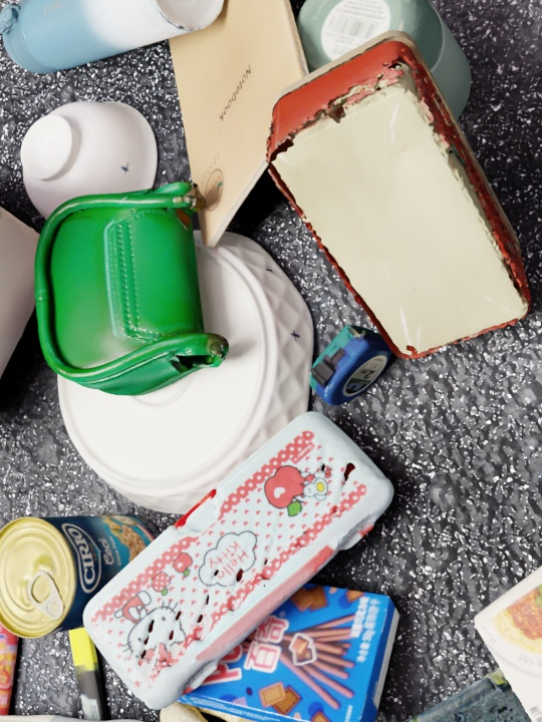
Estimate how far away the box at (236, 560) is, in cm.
56.3
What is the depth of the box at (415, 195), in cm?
50.0
